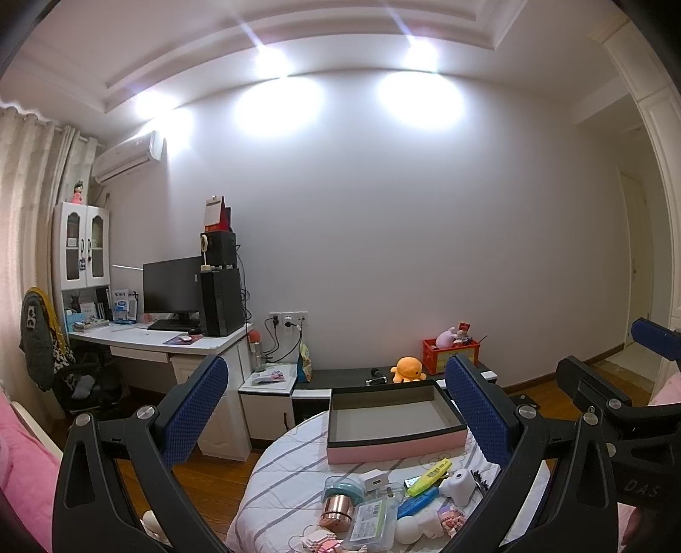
Looking through the camera, the white wall at (404, 255) is about 157cm away.
Relative to the camera, the monitor at (173, 285) sits at a depth of 149cm.
Looking through the camera, the air conditioner at (128, 158) is about 148cm away.
Of the white desk at (135, 336) and point (193, 163), the one in front from the camera's view is the white desk at (135, 336).
